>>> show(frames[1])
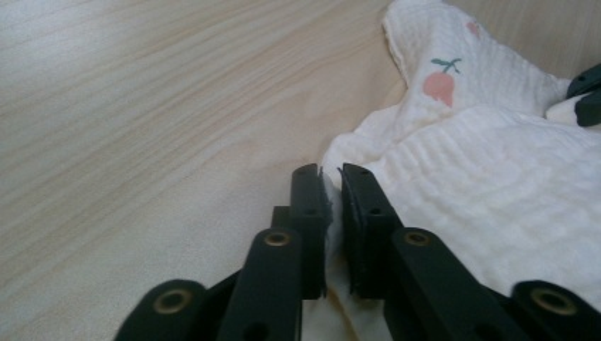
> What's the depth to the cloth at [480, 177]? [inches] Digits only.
4.9
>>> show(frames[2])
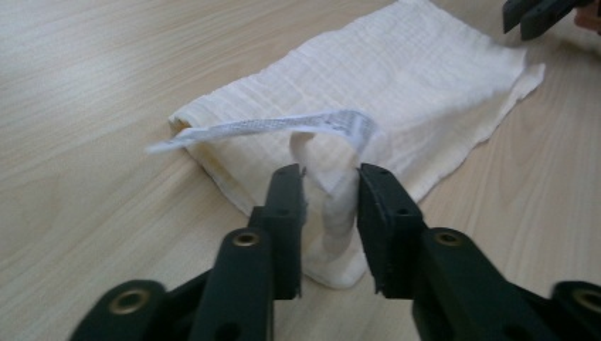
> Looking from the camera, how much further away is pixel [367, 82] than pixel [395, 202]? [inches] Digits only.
4.9
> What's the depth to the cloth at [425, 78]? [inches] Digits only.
8.8
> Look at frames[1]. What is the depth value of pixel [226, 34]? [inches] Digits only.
5.9
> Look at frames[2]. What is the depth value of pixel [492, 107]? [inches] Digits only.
9.0
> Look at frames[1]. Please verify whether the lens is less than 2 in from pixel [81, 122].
No
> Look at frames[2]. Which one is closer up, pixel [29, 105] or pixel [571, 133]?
pixel [29, 105]
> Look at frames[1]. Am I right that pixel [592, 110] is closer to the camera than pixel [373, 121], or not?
No
